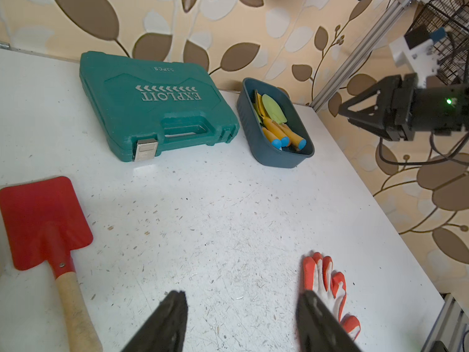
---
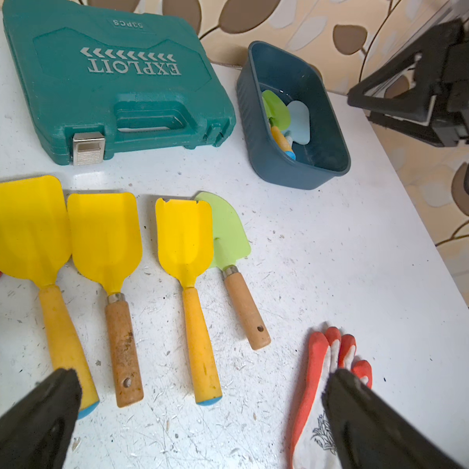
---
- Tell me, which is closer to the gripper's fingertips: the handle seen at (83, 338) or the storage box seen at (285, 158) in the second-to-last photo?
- the handle
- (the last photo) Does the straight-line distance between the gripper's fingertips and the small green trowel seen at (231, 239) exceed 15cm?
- yep
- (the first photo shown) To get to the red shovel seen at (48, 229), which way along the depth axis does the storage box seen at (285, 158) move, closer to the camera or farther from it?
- closer
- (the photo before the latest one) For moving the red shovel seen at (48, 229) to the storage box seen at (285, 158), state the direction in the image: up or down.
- up
